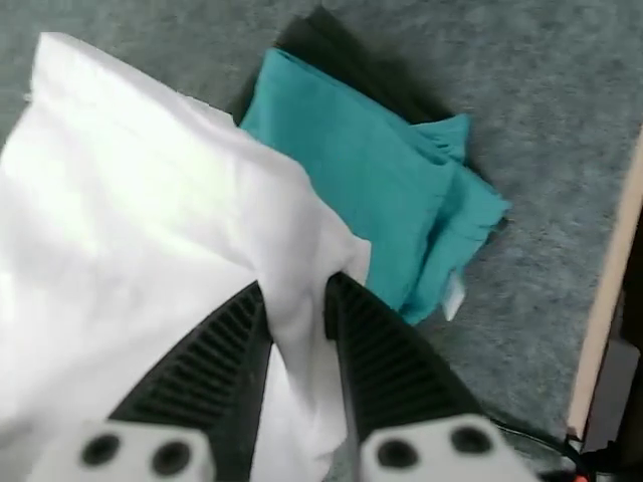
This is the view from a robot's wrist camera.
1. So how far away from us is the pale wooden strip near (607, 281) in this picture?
approximately 236 mm
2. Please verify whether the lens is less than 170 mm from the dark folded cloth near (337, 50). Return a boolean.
false
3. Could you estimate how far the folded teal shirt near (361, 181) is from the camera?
approximately 242 mm
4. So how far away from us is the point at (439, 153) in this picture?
approximately 235 mm
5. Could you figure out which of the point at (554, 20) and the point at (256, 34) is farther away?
the point at (256, 34)
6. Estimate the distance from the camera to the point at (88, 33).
approximately 304 mm
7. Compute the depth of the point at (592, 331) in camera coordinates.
approximately 239 mm
